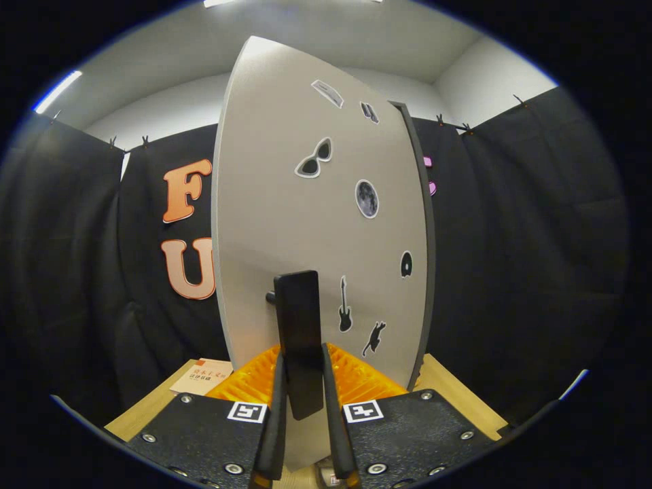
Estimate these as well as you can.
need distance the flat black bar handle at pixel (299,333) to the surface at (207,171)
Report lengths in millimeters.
About 895 millimeters.
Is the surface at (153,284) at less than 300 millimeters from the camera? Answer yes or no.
No.
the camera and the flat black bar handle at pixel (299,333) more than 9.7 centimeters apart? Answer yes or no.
Yes.
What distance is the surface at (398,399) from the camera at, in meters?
About 0.065 meters.
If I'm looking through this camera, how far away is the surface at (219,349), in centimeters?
About 76.7 centimeters.
